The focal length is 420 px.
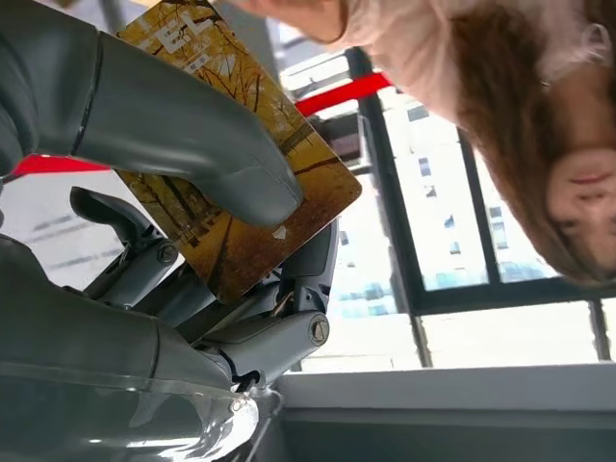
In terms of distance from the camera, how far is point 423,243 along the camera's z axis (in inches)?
148.73

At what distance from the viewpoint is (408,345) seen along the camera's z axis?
4.061 meters

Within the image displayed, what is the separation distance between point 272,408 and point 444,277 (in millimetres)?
1980

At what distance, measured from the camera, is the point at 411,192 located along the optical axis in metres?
3.753

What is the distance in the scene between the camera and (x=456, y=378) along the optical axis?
3304mm

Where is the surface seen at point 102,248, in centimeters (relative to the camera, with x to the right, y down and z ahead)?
(-178.4, 15.5, 350.3)

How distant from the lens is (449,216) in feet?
12.055

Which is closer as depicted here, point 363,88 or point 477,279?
point 363,88

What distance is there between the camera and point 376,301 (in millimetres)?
4103

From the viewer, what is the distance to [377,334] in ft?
13.657

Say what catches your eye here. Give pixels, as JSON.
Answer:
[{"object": "golden card", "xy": [250, 255]}]

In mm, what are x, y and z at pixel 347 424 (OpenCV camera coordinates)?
(352, 1717, 3656)

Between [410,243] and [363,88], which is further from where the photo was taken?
[410,243]

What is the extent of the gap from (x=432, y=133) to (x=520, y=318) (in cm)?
179.6

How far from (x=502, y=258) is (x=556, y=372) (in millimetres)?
967

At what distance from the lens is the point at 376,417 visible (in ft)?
11.737

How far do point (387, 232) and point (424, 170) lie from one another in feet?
2.092
